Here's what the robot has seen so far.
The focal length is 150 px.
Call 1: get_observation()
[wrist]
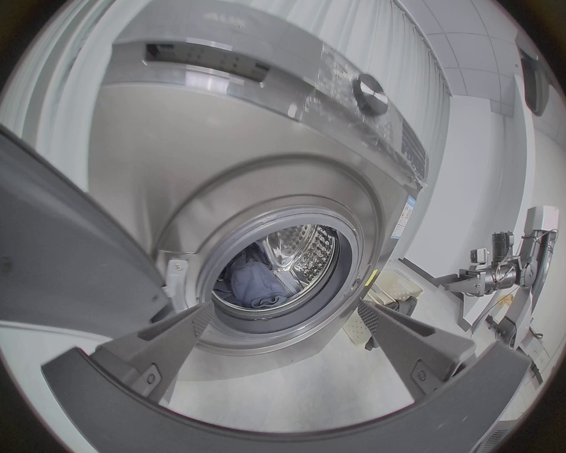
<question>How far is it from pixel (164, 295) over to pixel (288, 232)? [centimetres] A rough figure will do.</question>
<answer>Looks like 47 cm.</answer>
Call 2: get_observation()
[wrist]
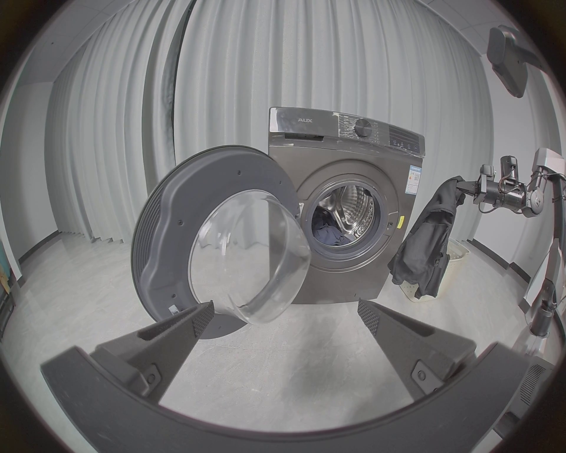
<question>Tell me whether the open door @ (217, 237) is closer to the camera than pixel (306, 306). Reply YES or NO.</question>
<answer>YES</answer>
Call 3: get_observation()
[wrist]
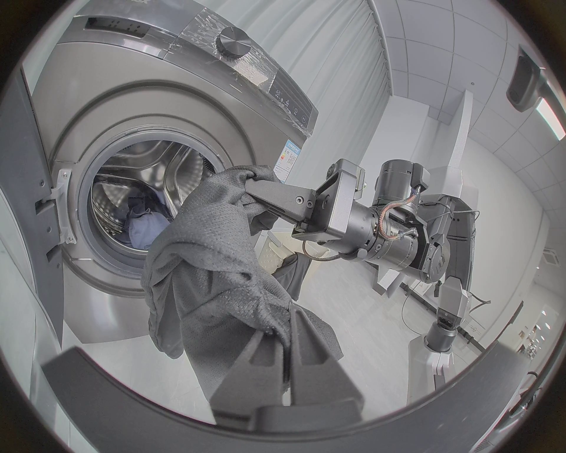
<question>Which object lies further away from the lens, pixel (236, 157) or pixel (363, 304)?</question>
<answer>That would be pixel (363, 304).</answer>
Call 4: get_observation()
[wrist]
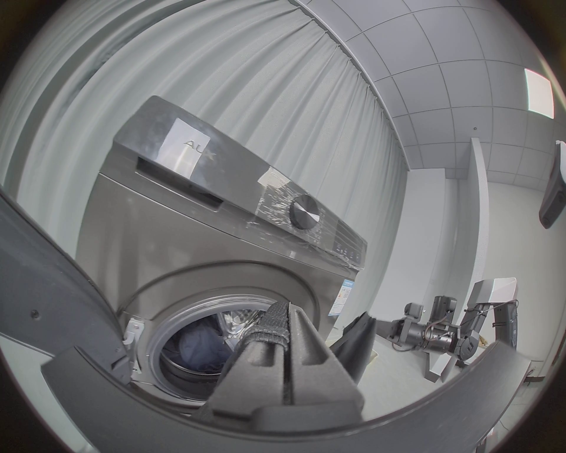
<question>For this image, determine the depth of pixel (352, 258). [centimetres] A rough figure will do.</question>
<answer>Approximately 37 cm.</answer>
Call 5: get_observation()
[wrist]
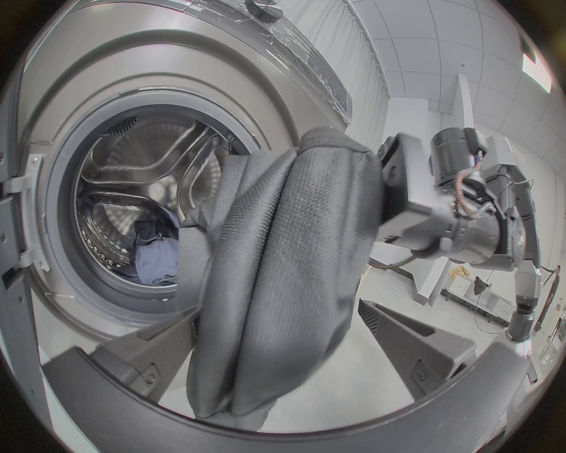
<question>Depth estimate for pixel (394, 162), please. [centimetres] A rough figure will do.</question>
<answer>Its depth is about 8 cm.</answer>
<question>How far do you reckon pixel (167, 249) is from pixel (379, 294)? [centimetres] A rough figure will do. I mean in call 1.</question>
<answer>74 cm</answer>
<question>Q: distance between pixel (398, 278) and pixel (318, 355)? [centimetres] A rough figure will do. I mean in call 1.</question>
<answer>66 cm or so.</answer>
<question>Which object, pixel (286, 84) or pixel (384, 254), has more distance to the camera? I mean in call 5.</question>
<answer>Pixel (384, 254), I'd say.</answer>
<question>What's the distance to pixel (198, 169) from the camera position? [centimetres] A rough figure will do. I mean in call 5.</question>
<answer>I'd estimate 40 cm.</answer>
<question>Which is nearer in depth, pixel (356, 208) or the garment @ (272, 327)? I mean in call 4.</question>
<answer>Pretty sure it's the garment @ (272, 327).</answer>
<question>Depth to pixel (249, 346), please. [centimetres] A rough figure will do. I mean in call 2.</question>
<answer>It's about 52 cm away.</answer>
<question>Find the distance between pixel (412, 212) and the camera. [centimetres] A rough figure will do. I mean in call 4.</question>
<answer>Its depth is about 209 cm.</answer>
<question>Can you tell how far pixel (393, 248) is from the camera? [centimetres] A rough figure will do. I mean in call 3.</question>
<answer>14 cm or so.</answer>
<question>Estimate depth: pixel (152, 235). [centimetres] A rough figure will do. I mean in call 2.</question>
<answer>Approximately 17 cm.</answer>
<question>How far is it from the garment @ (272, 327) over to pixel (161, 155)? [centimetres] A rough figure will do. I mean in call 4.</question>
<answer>It comes to 20 cm.</answer>
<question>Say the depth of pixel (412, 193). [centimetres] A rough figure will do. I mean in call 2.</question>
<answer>Depth: 49 cm.</answer>
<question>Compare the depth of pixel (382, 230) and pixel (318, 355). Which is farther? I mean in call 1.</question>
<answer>Pixel (318, 355) is farther.</answer>
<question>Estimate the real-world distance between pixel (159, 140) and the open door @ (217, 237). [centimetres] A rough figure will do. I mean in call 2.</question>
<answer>About 107 cm apart.</answer>
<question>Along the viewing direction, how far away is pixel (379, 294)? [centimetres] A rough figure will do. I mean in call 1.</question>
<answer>It's 56 cm away.</answer>
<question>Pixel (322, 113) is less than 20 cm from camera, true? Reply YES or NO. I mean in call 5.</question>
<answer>NO</answer>
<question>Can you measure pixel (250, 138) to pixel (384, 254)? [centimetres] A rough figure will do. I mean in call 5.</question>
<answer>248 cm</answer>
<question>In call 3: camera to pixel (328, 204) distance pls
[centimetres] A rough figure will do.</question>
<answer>Somewhere near 11 cm.</answer>
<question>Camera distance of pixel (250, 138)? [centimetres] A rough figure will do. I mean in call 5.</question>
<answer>Maybe 18 cm.</answer>
